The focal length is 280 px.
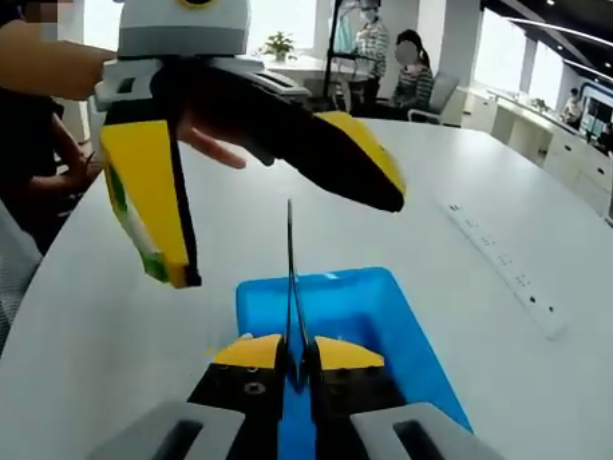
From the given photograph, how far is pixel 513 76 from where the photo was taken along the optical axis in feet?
12.506

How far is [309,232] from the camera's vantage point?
13.31 inches

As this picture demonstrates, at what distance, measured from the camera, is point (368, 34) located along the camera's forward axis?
6.086 feet

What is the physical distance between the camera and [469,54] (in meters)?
3.122

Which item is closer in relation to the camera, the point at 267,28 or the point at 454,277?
the point at 454,277

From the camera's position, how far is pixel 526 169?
25.09 inches

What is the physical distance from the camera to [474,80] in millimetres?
3797

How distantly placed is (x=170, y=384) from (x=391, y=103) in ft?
7.630

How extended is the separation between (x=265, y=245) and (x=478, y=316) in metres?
0.244

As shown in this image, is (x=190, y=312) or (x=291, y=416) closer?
(x=291, y=416)

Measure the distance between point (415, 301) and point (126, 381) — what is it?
27.0cm

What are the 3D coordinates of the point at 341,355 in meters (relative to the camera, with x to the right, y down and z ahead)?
(0.013, 0.047, 0.098)

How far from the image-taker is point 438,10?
9.100 feet

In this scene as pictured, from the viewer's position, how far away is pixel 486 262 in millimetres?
310

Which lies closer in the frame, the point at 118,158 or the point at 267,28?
the point at 118,158

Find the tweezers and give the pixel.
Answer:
[289,273]

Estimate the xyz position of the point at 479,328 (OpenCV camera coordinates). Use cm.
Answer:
(17.3, 10.1, 23.3)

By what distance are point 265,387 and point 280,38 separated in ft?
11.044
